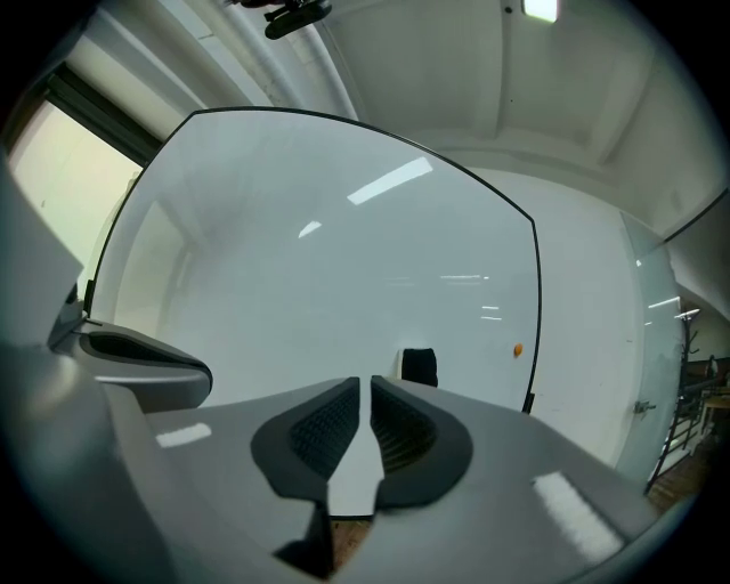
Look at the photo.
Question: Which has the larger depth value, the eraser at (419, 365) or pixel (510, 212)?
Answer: Pixel (510, 212).

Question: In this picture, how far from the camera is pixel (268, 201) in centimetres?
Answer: 25.9cm.

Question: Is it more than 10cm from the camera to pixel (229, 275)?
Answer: Yes.

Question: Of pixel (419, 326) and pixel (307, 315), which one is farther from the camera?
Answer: Pixel (419, 326).

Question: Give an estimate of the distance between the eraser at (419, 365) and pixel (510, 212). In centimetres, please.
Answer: 56.4cm.

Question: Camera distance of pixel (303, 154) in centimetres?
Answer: 29.0cm.

